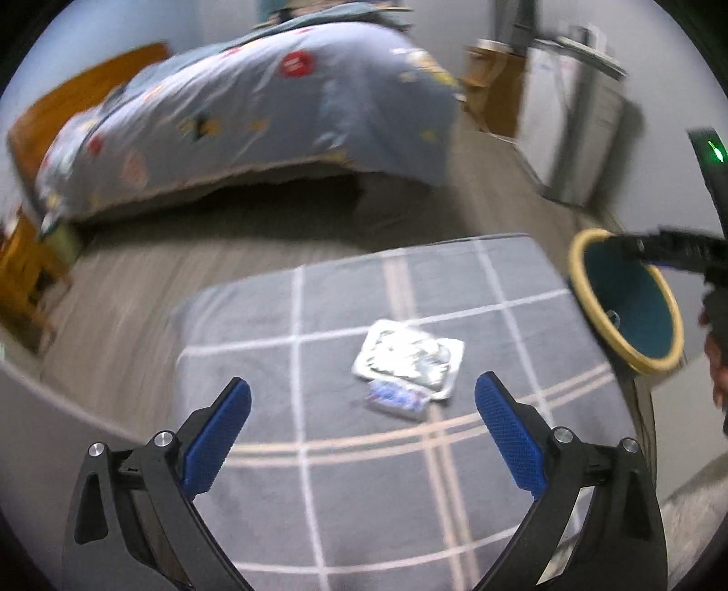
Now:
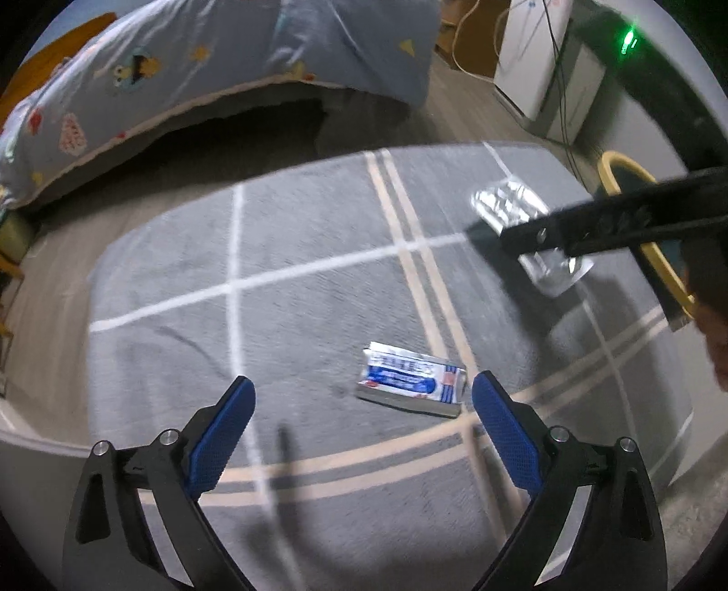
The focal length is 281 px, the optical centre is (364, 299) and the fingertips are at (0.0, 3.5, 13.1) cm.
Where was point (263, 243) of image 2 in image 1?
[315, 313]
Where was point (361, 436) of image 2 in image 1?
[365, 429]
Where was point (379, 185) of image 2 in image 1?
[392, 280]
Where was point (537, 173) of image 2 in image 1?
[516, 264]
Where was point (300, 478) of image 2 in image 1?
[325, 450]
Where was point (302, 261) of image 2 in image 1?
[340, 327]
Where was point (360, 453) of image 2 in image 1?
[362, 438]
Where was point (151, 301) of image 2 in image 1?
[234, 340]
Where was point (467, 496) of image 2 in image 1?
[423, 474]
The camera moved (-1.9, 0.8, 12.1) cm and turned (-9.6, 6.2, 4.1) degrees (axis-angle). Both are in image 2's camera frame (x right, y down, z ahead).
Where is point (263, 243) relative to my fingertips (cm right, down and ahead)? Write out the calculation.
Same point in image 1: (315, 313)
Lens distortion: too large to triangulate
Estimated depth ≈ 18.6 cm
Right of the camera ≈ -7.1 cm
Down from the camera ≈ -4.0 cm
Offset = (right, down, depth) - fingertips = (-7.1, -4.0, 18.6) - (0.0, 3.5, 13.1) = (-7.1, -7.5, 5.5) cm
If I closed now, would that point be between the fingertips? no
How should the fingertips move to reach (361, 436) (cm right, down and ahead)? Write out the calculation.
Same point in image 1: (365, 429)
Lens distortion: too large to triangulate
Estimated depth ≈ 13.4 cm
Right of the camera ≈ -0.1 cm
Down from the camera ≈ 7.1 cm
Offset = (right, down, depth) - fingertips = (-0.1, 7.1, 13.4) - (0.0, 3.5, 13.1) = (-0.1, 3.6, 0.3) cm
If I closed now, would that point be between the fingertips? no
